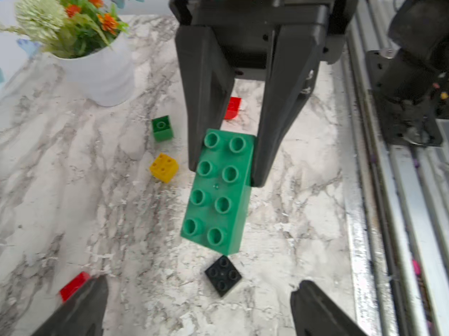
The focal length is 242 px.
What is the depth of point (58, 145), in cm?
43.2
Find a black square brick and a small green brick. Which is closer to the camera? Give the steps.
Black square brick: at (222, 276), depth ≈ 28.3 cm
Small green brick: at (162, 128), depth ≈ 39.6 cm
Comparison: 28.3 < 39.6
Answer: black square brick
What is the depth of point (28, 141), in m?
0.446
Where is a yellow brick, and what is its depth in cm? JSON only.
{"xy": [163, 167], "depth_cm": 35.6}
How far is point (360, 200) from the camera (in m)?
0.320
